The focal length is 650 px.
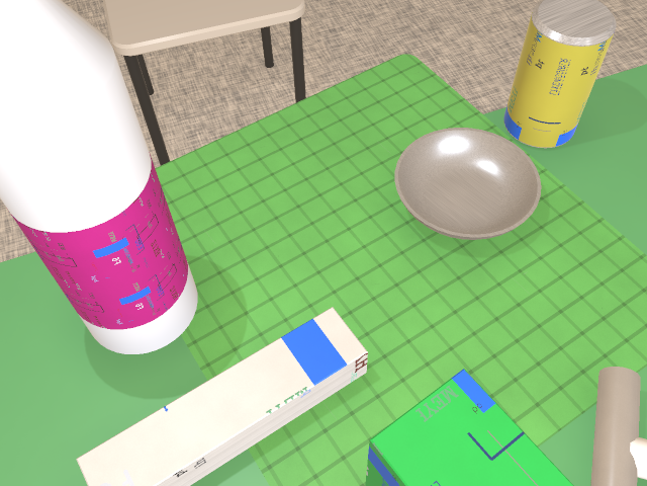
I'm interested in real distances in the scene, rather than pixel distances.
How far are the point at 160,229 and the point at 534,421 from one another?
0.29 meters

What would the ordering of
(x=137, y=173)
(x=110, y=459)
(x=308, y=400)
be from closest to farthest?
(x=137, y=173) → (x=110, y=459) → (x=308, y=400)

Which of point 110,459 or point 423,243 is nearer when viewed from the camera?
point 110,459

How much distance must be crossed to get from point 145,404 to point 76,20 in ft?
0.89

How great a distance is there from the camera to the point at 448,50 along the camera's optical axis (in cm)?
207.9

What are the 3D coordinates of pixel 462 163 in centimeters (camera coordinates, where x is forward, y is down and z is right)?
(58.9, -7.1, 12.5)

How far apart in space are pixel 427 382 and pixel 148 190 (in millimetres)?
239

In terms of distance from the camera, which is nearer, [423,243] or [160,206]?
[160,206]

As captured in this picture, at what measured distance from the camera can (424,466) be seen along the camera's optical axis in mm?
313

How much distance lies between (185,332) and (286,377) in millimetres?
104

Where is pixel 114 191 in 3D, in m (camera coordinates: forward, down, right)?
(0.362, -0.028, -0.116)

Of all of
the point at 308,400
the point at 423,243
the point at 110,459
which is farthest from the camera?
the point at 423,243

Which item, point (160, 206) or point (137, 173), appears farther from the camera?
point (160, 206)

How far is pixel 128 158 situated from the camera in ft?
1.18

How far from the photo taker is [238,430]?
1.384 ft

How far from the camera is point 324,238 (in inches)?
21.75

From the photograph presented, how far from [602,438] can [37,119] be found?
385 millimetres

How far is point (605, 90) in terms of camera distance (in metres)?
0.65

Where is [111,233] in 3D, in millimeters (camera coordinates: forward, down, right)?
(381, -6, -123)

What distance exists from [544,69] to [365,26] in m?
1.72

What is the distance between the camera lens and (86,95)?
0.31m

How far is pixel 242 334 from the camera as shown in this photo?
502mm

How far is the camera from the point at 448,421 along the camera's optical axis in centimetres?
32.5
